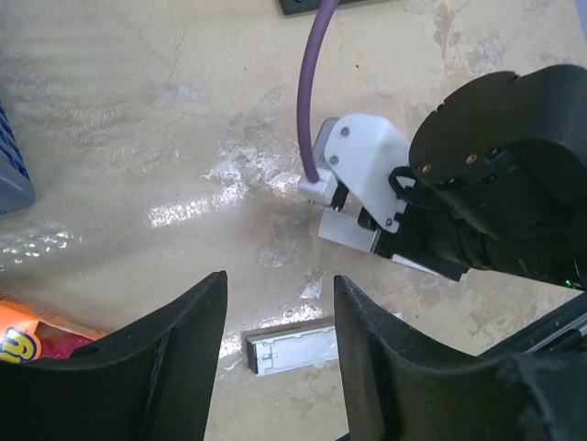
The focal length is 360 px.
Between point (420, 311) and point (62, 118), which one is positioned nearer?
point (62, 118)

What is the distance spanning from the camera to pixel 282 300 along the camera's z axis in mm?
328

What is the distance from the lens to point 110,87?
0.959 feet

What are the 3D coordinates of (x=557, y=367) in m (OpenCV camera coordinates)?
(0.024, 0.013, 0.033)

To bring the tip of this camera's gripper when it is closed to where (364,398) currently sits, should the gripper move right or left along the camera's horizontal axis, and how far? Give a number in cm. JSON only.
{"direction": "right", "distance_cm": 2.3}

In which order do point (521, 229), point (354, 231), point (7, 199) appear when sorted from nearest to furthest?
point (521, 229)
point (7, 199)
point (354, 231)

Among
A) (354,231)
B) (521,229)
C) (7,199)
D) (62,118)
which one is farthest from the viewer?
(354,231)

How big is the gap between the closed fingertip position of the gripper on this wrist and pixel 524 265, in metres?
0.13

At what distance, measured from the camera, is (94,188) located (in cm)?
28.1

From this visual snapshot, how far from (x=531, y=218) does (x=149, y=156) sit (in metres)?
0.27

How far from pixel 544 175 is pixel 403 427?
11.7 centimetres

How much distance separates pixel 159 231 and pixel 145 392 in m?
0.24

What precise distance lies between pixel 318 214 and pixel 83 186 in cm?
20.2

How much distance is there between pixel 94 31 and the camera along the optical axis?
0.29m

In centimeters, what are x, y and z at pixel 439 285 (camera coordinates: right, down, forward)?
(15.6, 6.9, 39.7)

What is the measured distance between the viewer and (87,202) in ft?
0.91

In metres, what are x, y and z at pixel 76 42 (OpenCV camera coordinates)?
(-0.181, -0.146, 0.286)

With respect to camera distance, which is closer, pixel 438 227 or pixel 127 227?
pixel 438 227

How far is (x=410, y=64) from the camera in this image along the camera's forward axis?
413mm

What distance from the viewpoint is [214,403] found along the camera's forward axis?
11.69 inches

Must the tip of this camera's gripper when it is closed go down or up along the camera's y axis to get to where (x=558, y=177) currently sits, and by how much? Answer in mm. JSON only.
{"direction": "up", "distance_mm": 41}

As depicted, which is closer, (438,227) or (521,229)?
(521,229)

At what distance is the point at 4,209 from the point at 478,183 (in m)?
0.28

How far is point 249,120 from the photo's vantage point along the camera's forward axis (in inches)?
13.14

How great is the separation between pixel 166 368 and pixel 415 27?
466 mm

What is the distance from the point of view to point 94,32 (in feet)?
0.96

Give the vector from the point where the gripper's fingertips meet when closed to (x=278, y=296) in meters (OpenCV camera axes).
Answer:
(-0.011, 0.042, 0.179)
